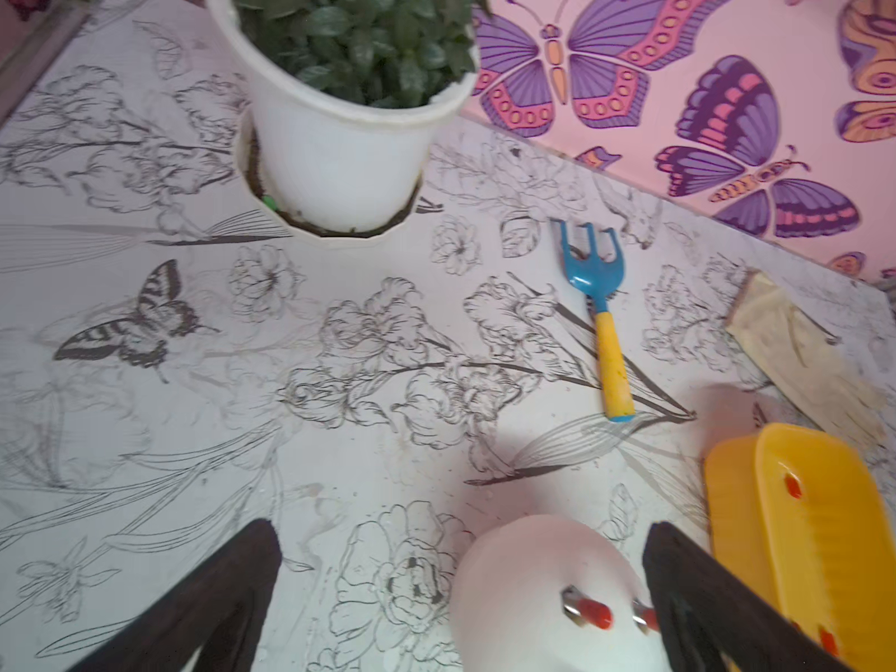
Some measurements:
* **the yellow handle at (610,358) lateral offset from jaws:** 14.4 cm right
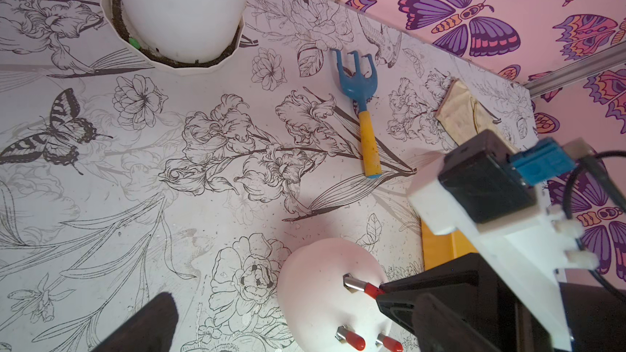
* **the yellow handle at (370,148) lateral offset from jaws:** 11.6 cm right
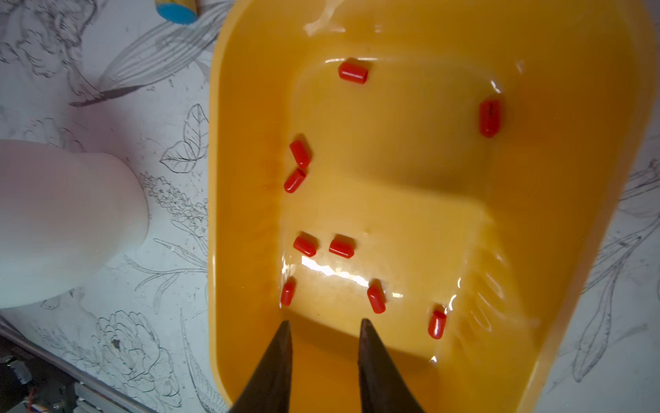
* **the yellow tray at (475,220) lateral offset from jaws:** 9.6 cm right
